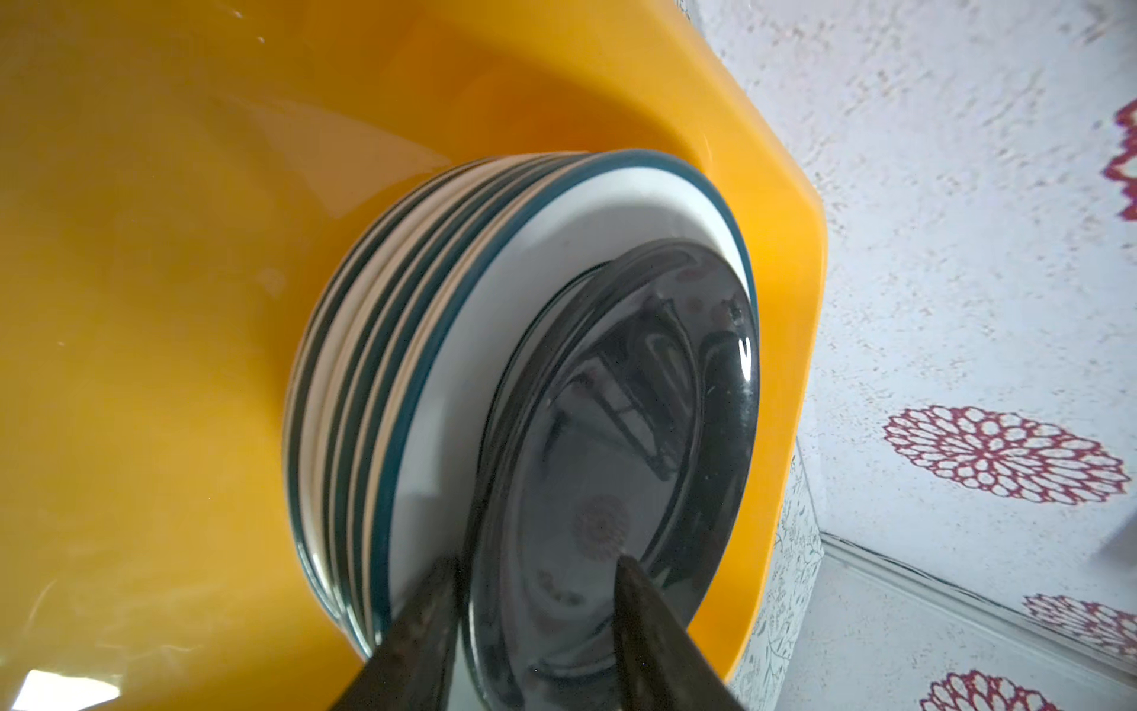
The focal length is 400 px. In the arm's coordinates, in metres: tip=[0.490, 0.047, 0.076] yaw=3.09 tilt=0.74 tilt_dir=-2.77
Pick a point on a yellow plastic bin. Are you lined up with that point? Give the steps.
Yellow plastic bin: at (215, 137)
Where the gripper would land if it went straight down: (406, 470)
Gap right in the image ≈ -0.045 m
Gap up in the image ≈ 0.099 m
Image right, in the arm's axes = (cos(yaw), sin(yaw)) = (cos(3.09), sin(3.09)) = (-0.999, 0.052)
Image up, in the arm's axes = (-sin(yaw), cos(yaw)) = (-0.052, -0.999)
Move = gap right × image right + gap up × image up = -0.045 × (-0.999, 0.052) + 0.099 × (-0.052, -0.999) = (0.040, -0.101) m
New position = tip + move = (0.490, 0.047) + (0.040, -0.101) = (0.530, -0.054) m
Distance to move = √(0.040² + (-0.101)²) = 0.109 m
Lined up (within 0.02 m)? 0.109 ≥ 0.02, so no
